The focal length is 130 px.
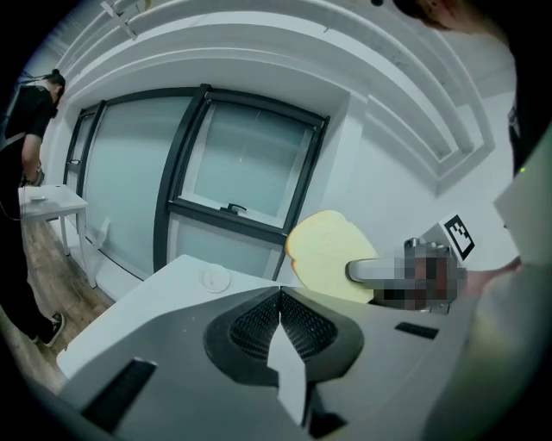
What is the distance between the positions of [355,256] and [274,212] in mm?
747

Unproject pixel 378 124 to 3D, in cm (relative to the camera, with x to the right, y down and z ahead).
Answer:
(57.2, -55.3, 52.6)

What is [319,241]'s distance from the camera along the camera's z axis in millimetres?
158

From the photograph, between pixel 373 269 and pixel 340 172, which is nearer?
pixel 373 269

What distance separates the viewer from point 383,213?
0.61 m

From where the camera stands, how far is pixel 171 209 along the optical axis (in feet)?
2.46

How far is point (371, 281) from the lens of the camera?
115 millimetres

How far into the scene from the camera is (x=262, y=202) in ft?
2.81

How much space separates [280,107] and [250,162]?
418 mm

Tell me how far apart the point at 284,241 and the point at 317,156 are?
58.9cm

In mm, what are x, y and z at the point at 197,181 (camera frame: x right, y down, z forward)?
(-555, -278, 796)

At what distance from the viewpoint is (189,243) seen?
34.18 inches

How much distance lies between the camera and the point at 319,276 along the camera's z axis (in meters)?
0.14

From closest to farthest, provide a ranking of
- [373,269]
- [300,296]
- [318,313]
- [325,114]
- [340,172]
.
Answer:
1. [318,313]
2. [300,296]
3. [373,269]
4. [340,172]
5. [325,114]

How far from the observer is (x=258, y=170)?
0.82 meters

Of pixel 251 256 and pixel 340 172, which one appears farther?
pixel 251 256

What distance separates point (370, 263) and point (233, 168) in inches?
34.67

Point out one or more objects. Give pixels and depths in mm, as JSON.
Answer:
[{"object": "bread", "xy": [326, 256], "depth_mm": 151}, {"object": "plate", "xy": [214, 280], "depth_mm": 441}]
